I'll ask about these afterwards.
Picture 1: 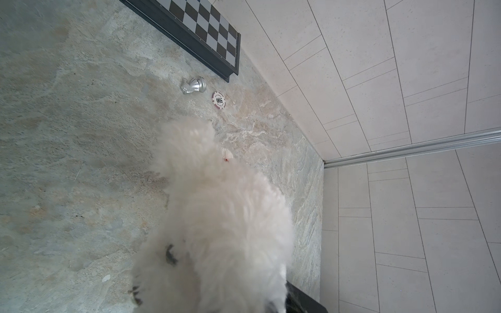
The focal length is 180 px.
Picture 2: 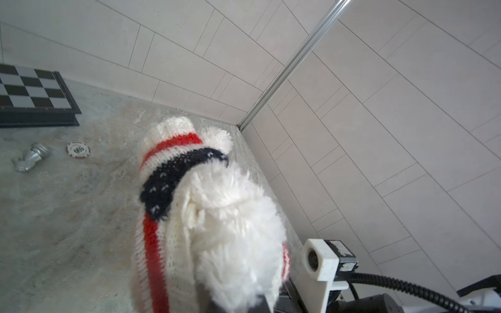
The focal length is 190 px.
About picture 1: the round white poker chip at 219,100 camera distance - 43 cm
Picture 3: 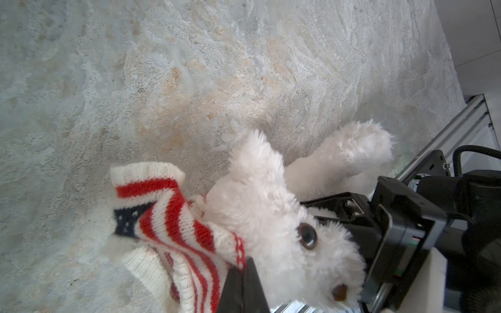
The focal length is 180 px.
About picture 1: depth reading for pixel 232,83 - 47 cm
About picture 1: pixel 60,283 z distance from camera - 20 cm
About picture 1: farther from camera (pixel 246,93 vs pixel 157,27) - pixel 246,93
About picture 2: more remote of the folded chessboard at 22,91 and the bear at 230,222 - the folded chessboard
